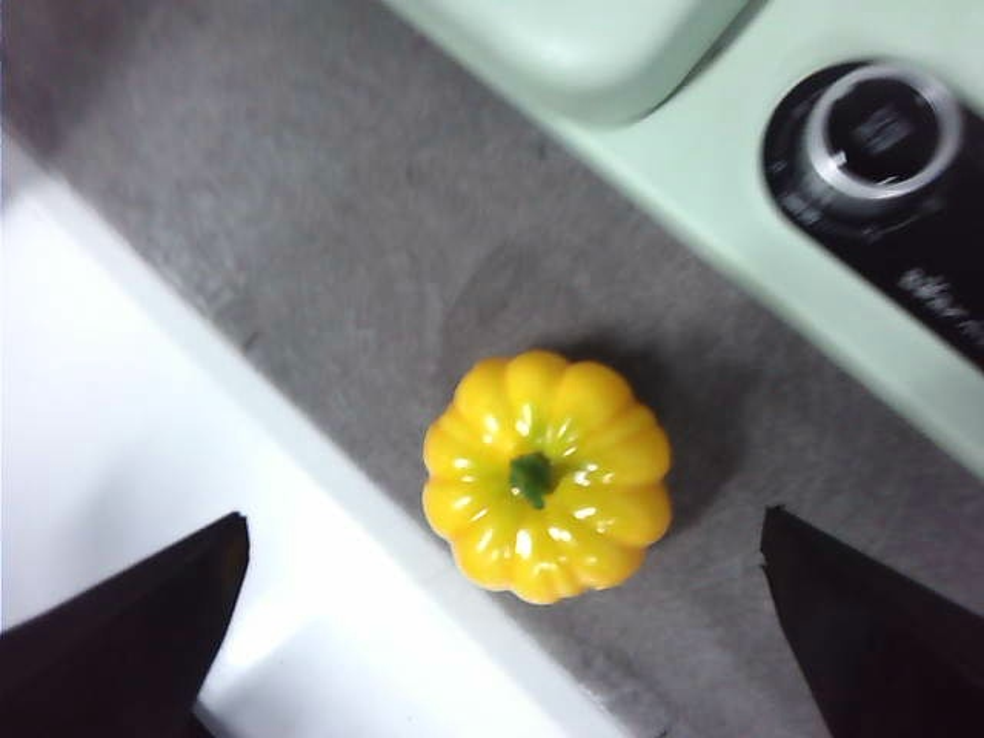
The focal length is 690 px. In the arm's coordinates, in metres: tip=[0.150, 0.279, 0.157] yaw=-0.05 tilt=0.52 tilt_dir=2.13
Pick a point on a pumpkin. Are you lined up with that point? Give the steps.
Pumpkin: pixel (546, 475)
Going straight down, the gripper lands at: (594, 483)
Error right in the picture ≈ -0.014 m
Error up in the picture ≈ 0.002 m
Picture right, in the arm's axes = (cos(yaw), sin(yaw)) = (cos(-0.05), sin(-0.05)) = (0.999, -0.050)
Picture up, in the arm's axes = (-sin(yaw), cos(yaw)) = (0.050, 0.999)
Move = error right × picture right + error up × picture up = -0.014 × (0.999, -0.050) + 0.002 × (0.050, 0.999) = (-0.014, 0.003) m
Target = tip + move = (0.150, 0.279) + (-0.014, 0.003) = (0.136, 0.282) m
Length of the move = √((-0.014)² + 0.003²) = 0.014 m
Lined up (within 0.02 m)? 0.014 < 0.02, so yes
